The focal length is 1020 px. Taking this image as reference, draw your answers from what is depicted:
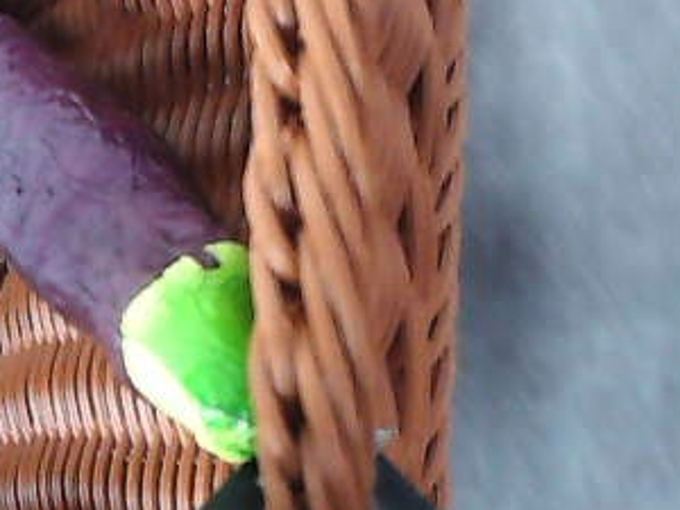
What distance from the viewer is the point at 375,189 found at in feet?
0.388

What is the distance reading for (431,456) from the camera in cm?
15.8

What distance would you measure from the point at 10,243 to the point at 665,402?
0.437ft

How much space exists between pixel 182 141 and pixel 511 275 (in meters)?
0.080

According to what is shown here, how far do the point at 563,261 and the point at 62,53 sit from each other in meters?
0.138

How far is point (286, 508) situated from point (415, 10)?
7.6 centimetres

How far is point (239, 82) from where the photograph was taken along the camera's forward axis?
8.85 inches

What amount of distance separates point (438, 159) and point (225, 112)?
0.249 ft

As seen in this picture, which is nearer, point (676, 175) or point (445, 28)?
point (445, 28)

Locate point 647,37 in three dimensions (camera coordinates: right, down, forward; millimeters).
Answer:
(62, -44, 208)

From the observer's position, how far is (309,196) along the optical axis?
114 mm

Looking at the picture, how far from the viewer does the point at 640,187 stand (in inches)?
8.06

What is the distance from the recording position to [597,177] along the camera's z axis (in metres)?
0.209

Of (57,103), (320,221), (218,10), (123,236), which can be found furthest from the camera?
(218,10)

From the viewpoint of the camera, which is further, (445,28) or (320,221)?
(445,28)

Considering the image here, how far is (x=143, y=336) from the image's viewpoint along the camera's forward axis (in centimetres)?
16.6

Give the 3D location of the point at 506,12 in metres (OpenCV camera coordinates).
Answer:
(0.037, -0.053, 0.226)

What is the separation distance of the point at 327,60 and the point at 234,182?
0.343ft

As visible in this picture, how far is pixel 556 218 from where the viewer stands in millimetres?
213

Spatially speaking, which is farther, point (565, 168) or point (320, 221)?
point (565, 168)

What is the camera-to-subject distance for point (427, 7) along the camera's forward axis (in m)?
0.165

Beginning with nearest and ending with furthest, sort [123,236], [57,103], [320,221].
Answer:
[320,221]
[123,236]
[57,103]

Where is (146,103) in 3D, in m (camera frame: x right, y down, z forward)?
(-0.046, -0.036, 0.242)
